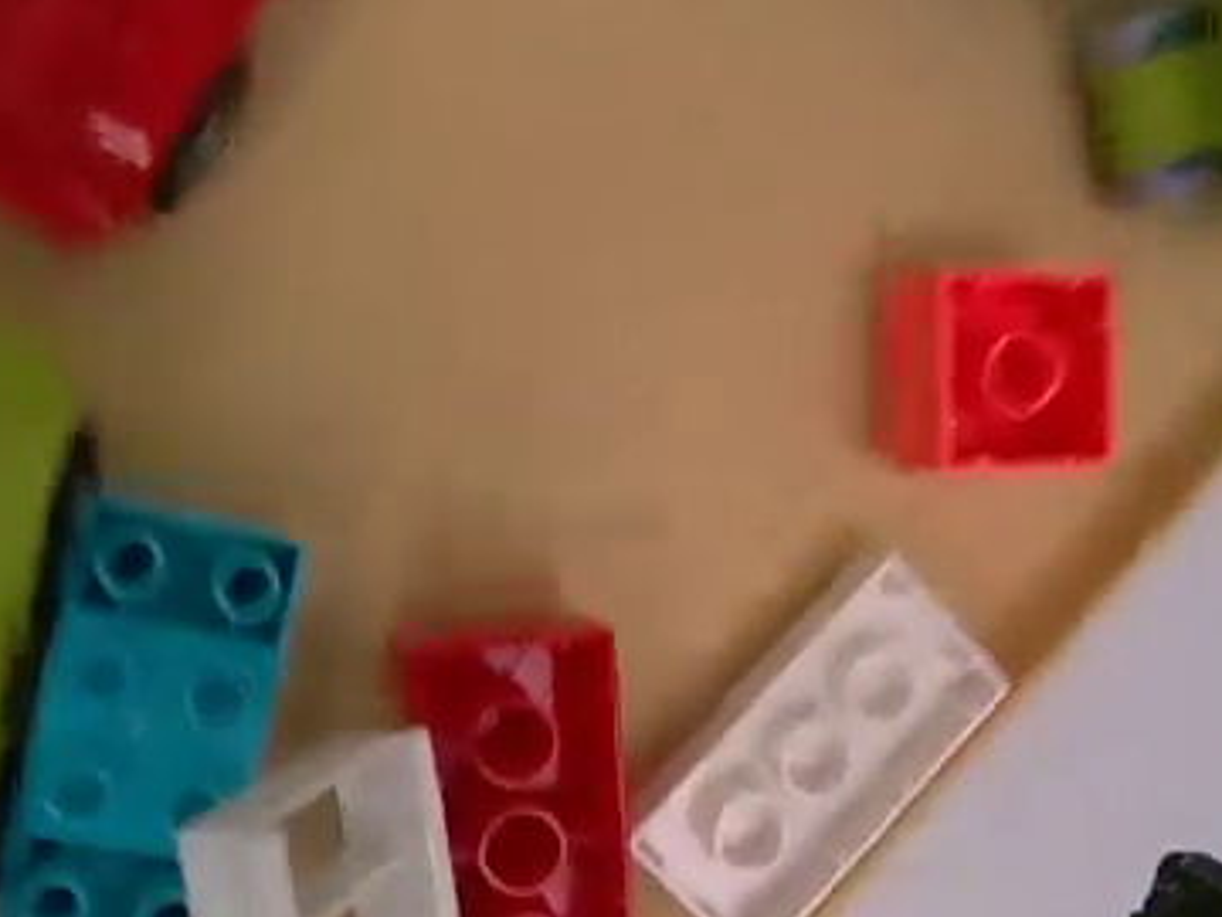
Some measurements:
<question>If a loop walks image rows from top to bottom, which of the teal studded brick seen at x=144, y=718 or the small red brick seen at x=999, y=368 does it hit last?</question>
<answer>the teal studded brick</answer>
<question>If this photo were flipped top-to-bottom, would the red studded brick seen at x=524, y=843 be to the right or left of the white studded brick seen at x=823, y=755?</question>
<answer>left</answer>
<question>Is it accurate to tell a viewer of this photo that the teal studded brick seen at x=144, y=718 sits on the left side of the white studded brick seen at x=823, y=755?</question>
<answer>yes</answer>
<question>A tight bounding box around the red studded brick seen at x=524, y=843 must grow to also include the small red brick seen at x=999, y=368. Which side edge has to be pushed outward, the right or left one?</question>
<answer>right</answer>
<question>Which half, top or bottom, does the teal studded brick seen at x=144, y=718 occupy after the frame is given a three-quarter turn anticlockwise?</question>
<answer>top</answer>
